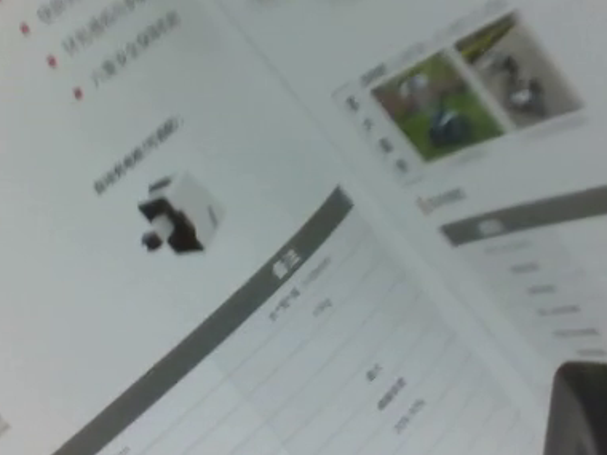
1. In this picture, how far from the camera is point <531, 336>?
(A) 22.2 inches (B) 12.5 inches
B
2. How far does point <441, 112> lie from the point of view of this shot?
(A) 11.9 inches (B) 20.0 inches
A
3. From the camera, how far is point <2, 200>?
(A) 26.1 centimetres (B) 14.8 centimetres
A
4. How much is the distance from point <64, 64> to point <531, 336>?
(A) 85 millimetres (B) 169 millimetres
B
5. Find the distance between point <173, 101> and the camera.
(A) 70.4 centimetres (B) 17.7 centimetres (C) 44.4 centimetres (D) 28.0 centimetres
D
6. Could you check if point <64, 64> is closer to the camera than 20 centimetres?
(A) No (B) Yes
A
